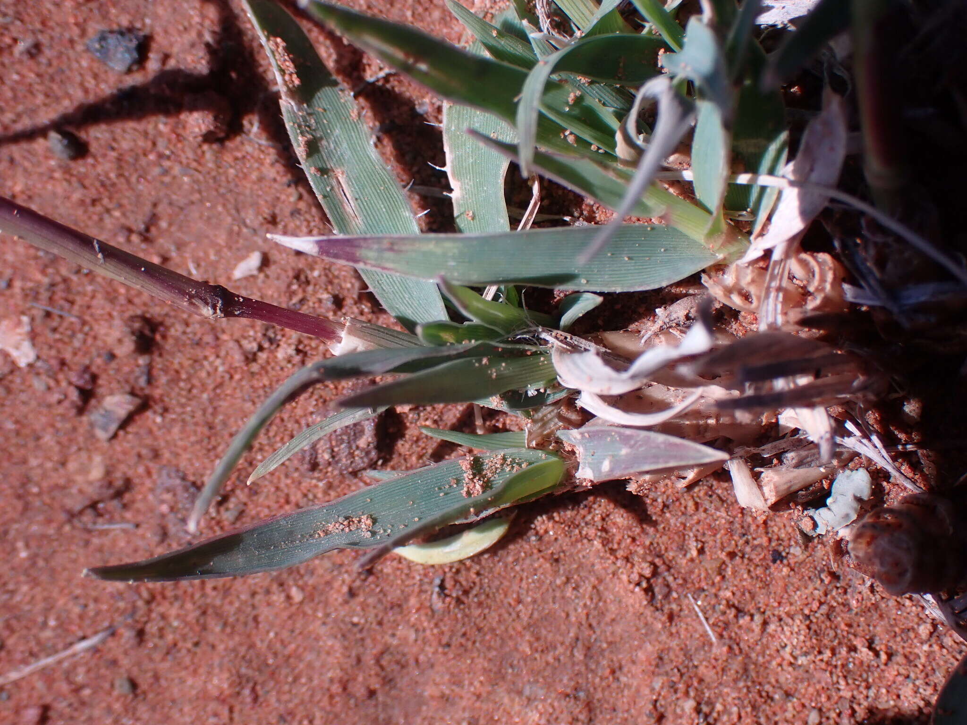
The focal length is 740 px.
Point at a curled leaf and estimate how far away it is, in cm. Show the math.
Pixel: (632, 452)
Opposite edges: (557, 435), (727, 456)
Span in pixels = sqrt((727 - 557)**2 + (456 - 435)**2) = 171 px
Actual span ~ 1.3 cm
Depth = focal length * actual span / span in pixels = 740 * 1.3 / 171 = 5.6 cm
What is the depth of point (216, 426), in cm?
8.1
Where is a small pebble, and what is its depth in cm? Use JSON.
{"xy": [118, 48], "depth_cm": 7.6}
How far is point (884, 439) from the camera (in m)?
0.061
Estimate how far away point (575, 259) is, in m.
0.056
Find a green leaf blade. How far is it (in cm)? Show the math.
Pixel: (345, 523)
Opposite edges: (90, 573), (550, 457)
Span in pixels = sqrt((550 - 90)**2 + (573 - 457)**2) = 474 px
Actual span ~ 3.9 cm
Depth = focal length * actual span / span in pixels = 740 * 3.9 / 474 = 6.1 cm
